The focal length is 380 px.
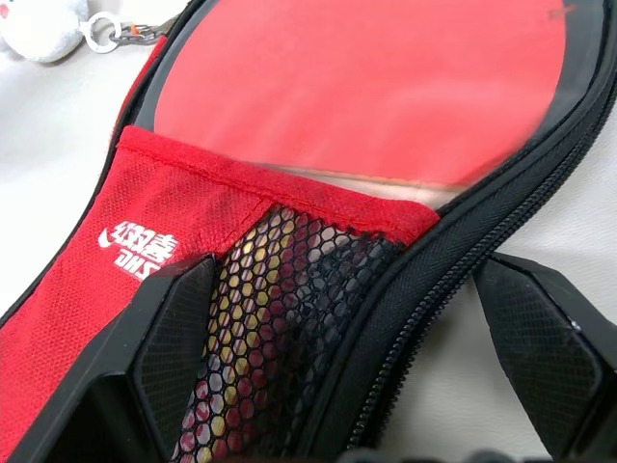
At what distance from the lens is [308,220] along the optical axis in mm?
99

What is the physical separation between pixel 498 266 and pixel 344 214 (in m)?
0.037

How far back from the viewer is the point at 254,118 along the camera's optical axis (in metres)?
0.131

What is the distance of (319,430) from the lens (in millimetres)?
75

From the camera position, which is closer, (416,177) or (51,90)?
(416,177)

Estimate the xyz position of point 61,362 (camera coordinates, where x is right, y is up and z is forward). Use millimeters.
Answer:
(-70, -37, 108)

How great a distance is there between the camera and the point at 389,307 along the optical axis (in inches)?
3.18

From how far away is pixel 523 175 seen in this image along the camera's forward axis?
9.0 cm

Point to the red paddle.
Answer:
[366, 86]

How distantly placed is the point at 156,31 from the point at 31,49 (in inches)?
3.37

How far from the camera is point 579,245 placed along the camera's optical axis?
0.096 metres

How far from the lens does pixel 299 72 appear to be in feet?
0.430

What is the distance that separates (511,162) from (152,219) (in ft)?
0.342

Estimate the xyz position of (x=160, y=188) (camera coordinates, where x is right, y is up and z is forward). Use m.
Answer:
(-0.047, 0.014, 0.123)

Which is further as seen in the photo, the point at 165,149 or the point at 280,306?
the point at 165,149

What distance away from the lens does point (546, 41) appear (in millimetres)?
108

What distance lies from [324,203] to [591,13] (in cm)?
9.3

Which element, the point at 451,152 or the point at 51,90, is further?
the point at 51,90
